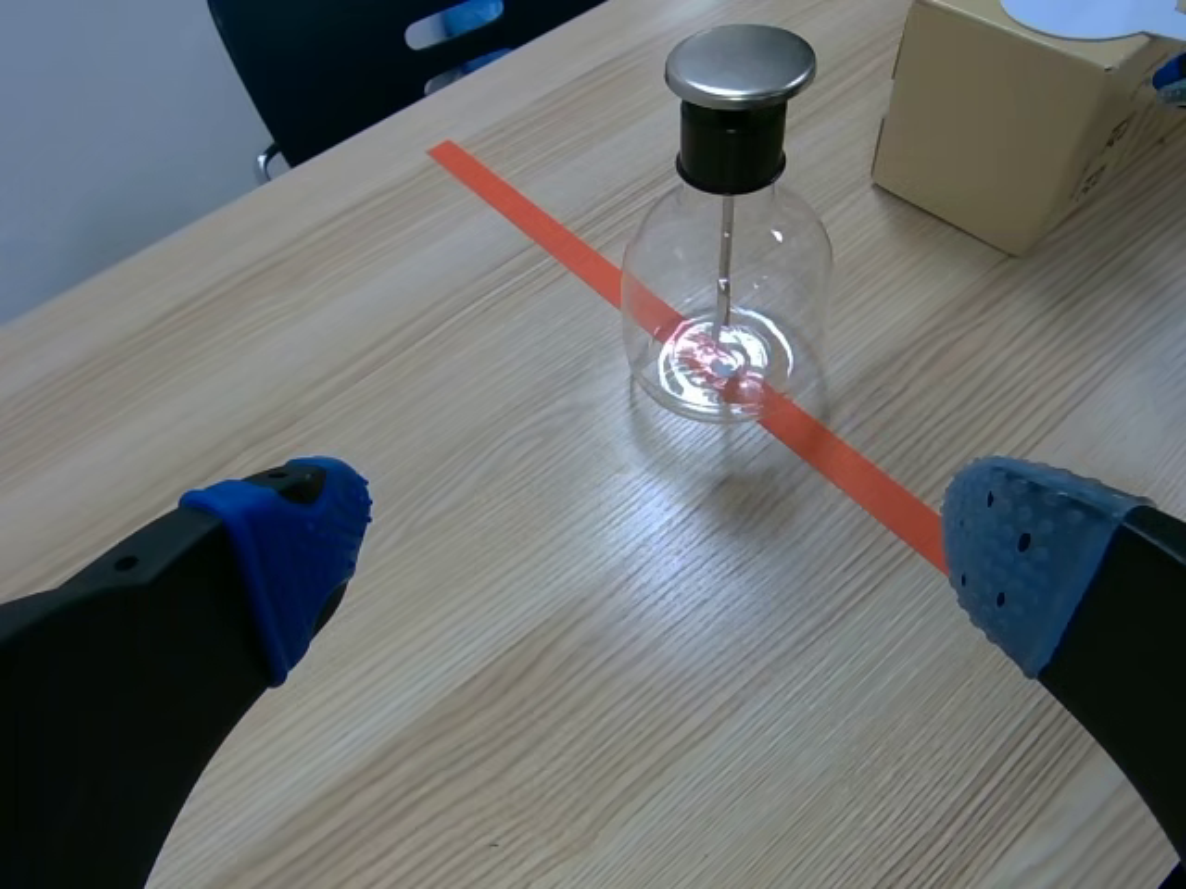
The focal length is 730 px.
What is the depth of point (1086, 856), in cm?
23.2
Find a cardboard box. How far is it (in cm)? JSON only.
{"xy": [1010, 125], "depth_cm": 33.1}
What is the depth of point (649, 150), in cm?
43.9
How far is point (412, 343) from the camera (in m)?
0.385
